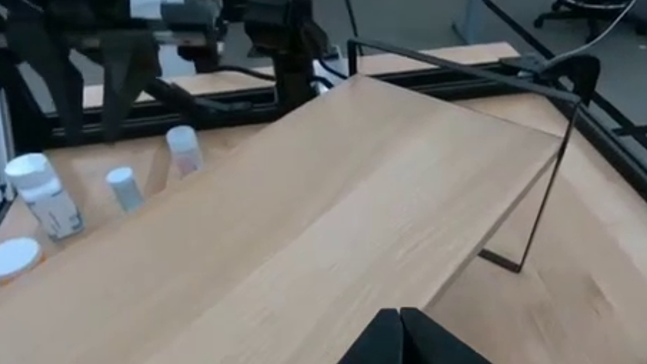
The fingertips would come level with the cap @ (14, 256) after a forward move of 26.6 cm.
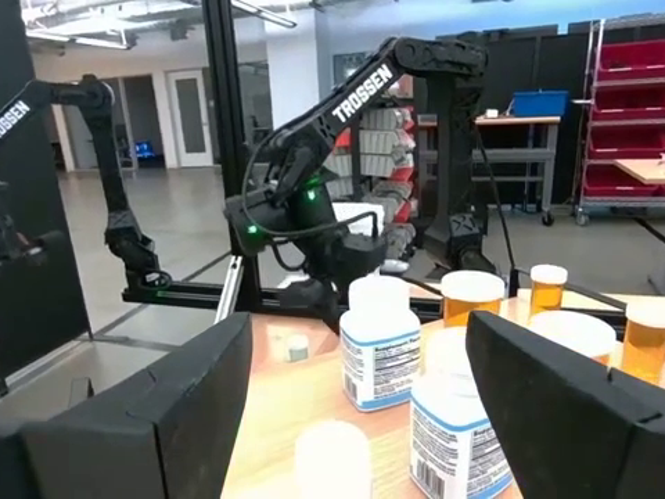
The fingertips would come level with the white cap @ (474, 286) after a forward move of 20.3 cm.
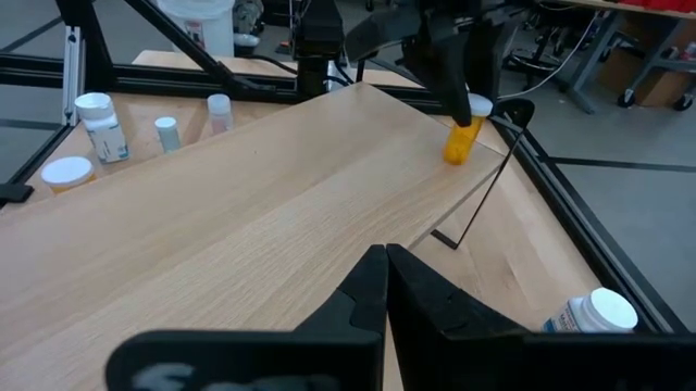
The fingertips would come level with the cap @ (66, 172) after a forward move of 25.8 cm.
